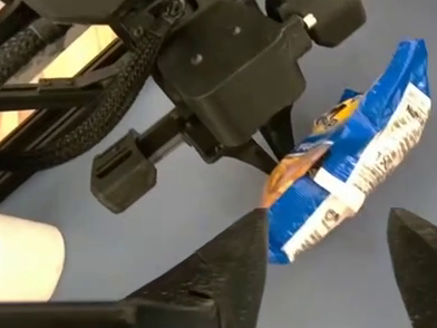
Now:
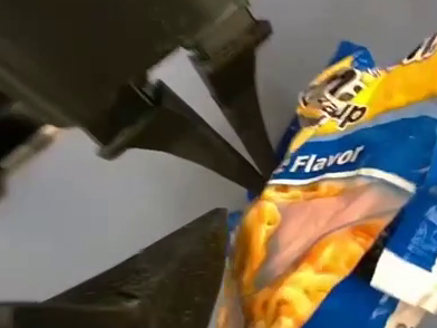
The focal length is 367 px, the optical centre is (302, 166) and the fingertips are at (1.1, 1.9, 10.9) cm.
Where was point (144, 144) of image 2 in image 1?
[229, 154]
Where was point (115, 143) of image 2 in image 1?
[216, 155]
